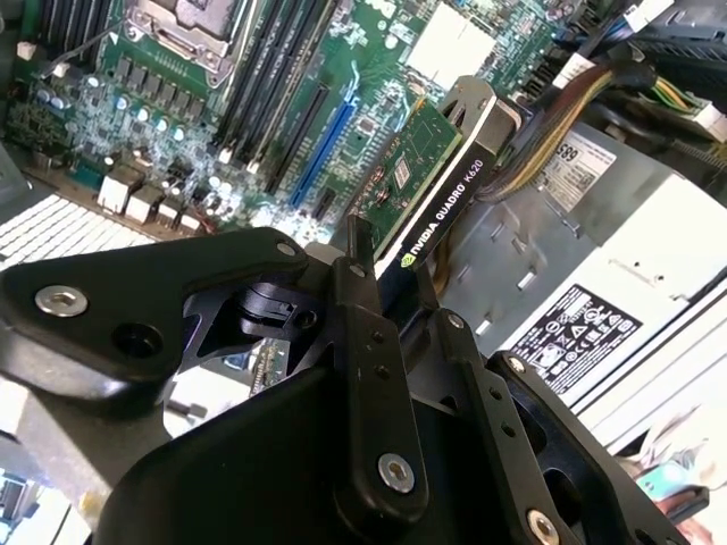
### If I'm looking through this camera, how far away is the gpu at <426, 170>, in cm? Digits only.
12.7

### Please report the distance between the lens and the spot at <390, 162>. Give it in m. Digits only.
0.161

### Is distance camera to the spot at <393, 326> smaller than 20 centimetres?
yep

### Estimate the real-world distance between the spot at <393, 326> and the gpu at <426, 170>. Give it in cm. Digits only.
5.1

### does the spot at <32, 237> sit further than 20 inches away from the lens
nope

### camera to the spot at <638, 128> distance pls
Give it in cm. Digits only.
24.9

